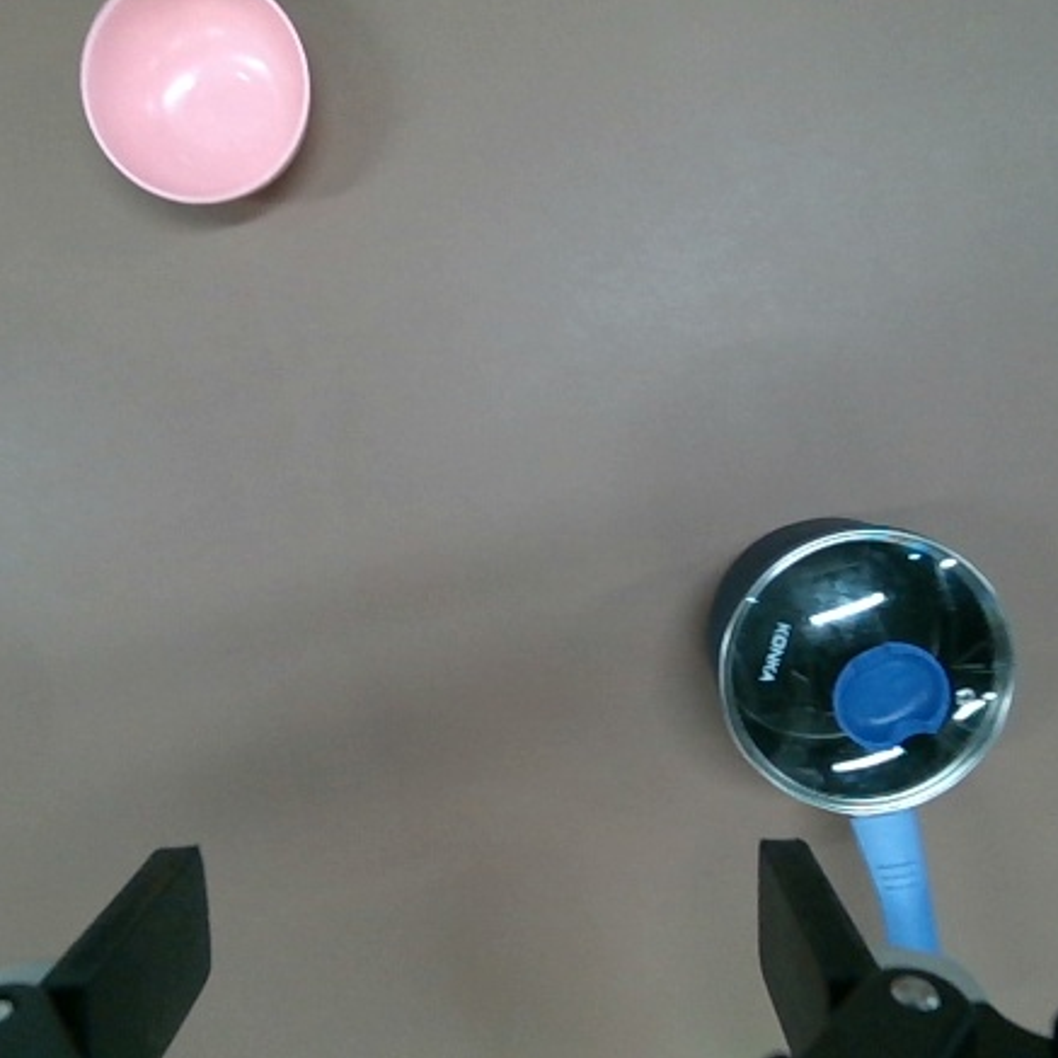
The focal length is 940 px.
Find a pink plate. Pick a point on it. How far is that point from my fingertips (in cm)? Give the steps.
Where the fingertips would meet: at (484, 860), depth ≈ 16.4 cm
Pink plate: at (192, 54), depth ≈ 58.1 cm
Ahead = object depth − fingertip depth = 58.1 − 16.4 = 41.7 cm
Right of the fingertips ≈ -21.0 cm
Down from the fingertips ≈ -35.1 cm
Distance = √(ahead² + right² + down²) = √(41.7² + (-21.0)² + (-35.1)²) = 58.4 cm
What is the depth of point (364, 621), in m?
0.636
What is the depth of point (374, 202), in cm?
60.5
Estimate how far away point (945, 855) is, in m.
0.642
